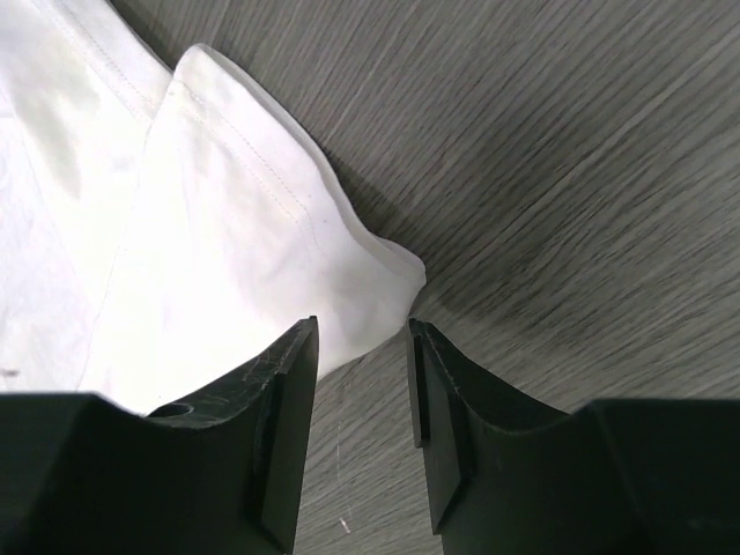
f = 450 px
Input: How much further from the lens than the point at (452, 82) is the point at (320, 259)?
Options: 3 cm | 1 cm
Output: 3 cm
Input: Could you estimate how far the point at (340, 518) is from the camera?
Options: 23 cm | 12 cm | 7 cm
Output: 23 cm
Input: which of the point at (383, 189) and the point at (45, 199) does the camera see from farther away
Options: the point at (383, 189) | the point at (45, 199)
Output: the point at (45, 199)
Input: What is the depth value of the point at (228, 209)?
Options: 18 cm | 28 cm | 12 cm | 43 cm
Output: 18 cm
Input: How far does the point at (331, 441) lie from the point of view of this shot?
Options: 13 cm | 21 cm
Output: 21 cm
